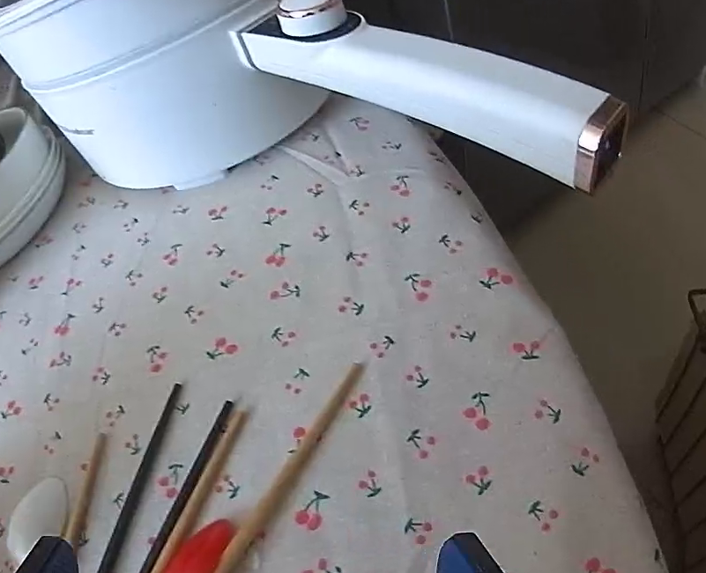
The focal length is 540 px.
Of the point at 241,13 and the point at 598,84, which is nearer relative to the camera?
the point at 241,13

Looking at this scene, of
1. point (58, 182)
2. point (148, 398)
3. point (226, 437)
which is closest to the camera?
point (226, 437)

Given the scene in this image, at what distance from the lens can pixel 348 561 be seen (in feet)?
0.665

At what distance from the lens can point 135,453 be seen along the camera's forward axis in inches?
10.04

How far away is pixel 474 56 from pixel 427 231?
11.1cm

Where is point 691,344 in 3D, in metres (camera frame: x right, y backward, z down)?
(0.270, -0.369, 0.030)

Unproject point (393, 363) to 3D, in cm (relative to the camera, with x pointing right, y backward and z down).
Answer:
(2.0, -25.9, 3.6)

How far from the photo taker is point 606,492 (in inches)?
7.77

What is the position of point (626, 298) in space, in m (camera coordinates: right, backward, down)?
(0.331, -0.600, 0.000)

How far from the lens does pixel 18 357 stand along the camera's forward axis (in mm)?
314

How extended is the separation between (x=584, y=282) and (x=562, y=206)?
127mm

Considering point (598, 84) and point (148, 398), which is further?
point (598, 84)

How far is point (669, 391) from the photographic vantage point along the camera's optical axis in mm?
431

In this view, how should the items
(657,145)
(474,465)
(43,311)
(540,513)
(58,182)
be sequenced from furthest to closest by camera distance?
(657,145) → (58,182) → (43,311) → (474,465) → (540,513)

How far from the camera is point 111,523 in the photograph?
23.2 centimetres

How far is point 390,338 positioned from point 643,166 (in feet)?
2.180

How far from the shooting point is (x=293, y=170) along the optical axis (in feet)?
1.188

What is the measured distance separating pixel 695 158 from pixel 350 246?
73.1 cm

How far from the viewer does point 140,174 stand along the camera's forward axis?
35.6 cm

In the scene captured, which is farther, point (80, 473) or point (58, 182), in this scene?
point (58, 182)

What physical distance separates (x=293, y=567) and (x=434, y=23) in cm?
41.8

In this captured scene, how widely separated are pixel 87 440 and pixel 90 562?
72mm

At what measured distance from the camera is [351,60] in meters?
0.248
